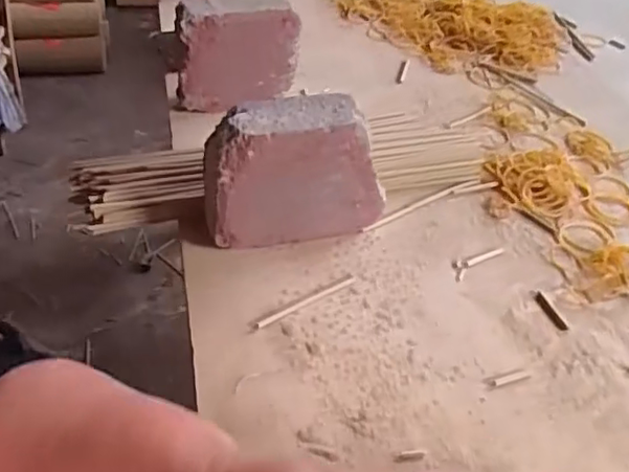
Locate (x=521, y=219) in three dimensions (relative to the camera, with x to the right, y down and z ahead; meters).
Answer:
(0.164, -0.015, 0.509)

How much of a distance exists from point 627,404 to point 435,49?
1.555 ft

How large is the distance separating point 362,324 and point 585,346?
0.466ft

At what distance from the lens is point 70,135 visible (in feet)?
5.726

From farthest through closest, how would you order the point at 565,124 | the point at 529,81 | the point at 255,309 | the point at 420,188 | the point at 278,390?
the point at 529,81 → the point at 565,124 → the point at 420,188 → the point at 255,309 → the point at 278,390

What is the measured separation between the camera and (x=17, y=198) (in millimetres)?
1586

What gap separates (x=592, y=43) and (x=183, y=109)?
555 mm

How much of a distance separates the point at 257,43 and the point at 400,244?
0.715ft

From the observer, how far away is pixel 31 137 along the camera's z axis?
5.732 ft

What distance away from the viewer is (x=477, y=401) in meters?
0.377

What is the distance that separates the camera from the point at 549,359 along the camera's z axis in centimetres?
40.5

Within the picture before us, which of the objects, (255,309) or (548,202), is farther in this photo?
(548,202)

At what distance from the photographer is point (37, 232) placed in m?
1.539

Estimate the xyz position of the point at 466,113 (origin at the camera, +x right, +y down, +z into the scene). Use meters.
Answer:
(0.150, -0.123, 0.624)

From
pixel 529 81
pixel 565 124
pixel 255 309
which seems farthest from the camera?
pixel 529 81

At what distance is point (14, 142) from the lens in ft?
5.651

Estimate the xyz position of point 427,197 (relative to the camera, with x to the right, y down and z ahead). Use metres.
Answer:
(0.091, -0.033, 0.515)

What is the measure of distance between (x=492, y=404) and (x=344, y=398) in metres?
0.085

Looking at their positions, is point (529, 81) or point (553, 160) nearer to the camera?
point (553, 160)

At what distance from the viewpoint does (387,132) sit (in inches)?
22.12

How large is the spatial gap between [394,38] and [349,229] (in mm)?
385

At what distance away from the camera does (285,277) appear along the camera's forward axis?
426 millimetres

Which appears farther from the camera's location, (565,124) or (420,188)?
(565,124)
